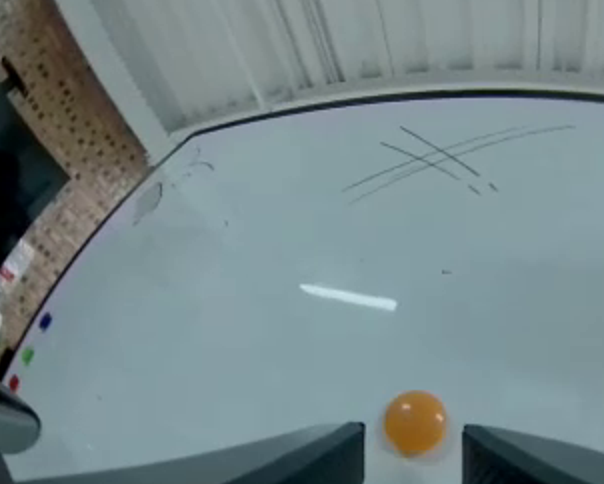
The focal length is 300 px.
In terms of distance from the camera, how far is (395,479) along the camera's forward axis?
4.27 inches

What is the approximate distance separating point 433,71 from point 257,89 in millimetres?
1117

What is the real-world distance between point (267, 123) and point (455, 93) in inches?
12.71

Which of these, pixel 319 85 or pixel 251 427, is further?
pixel 319 85

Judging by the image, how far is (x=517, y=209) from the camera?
17.6 cm

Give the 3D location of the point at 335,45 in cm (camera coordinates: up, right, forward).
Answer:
(120.4, 13.1, 172.3)

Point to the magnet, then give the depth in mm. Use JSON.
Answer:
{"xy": [415, 425], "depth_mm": 115}

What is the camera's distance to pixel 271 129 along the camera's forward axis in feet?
1.672

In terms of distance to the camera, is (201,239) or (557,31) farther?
(557,31)

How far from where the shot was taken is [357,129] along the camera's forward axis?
37.3 cm

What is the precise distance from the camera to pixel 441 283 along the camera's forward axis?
6.56 inches

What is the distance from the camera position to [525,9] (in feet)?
3.305

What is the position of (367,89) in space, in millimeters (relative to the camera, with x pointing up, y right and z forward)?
(906, 333, 1678)

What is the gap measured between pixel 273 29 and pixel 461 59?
1.212m

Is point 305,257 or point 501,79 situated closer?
point 305,257

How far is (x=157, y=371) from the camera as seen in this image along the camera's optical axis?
237mm

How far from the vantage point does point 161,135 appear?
2898mm

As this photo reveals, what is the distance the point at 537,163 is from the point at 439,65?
1.655 meters
